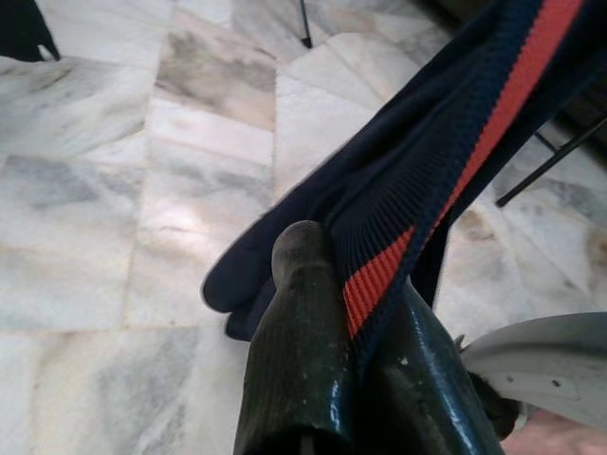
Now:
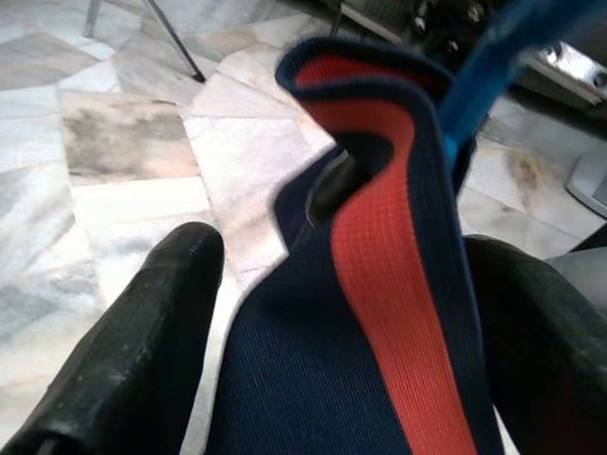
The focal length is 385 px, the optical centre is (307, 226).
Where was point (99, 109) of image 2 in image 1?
[204, 37]
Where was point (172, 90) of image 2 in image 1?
[277, 45]
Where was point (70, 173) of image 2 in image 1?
[156, 84]
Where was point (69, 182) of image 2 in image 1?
[152, 91]
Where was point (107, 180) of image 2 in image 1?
[186, 102]
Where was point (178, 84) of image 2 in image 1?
[285, 42]
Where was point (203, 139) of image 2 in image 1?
[289, 100]
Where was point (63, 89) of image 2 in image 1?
[180, 8]
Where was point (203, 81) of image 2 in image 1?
[310, 47]
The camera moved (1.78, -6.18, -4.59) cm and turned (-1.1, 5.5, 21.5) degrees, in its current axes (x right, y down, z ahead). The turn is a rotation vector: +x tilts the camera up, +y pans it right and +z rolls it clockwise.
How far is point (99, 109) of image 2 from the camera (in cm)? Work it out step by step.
Match in image 1: (204, 37)
Lens distortion: small
With the camera's turn undone = (204, 37) rotated by (1.1, -5.5, -21.5) degrees = (95, 81)
Shift in y = 81 − 109 = -28 px
Pixels from centre = 81 − 226 = -145 px
Depth = (focal length × move down − pixels from centre × move ahead) ÷ shift = (385 × (-6.18) − (-145) × (-4.59)) ÷ (-28) = (-2379.3 − 665.55) ÷ (-28) = -3044.85 ÷ (-28) = 108.7 cm
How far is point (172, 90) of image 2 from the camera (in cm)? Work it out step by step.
Match in image 1: (277, 45)
Lens distortion: small
With the camera's turn undone = (277, 45) rotated by (1.1, -5.5, -21.5) degrees = (172, 64)
Shift in y = 64 − 90 = -26 px
Pixels from centre = 64 − 226 = -162 px
Depth = (focal length × move down − pixels from centre × move ahead) ÷ shift = (385 × (-6.18) − (-162) × (-4.59)) ÷ (-26) = (-2379.3 − 743.58) ÷ (-26) = -3122.88 ÷ (-26) = 120.1 cm
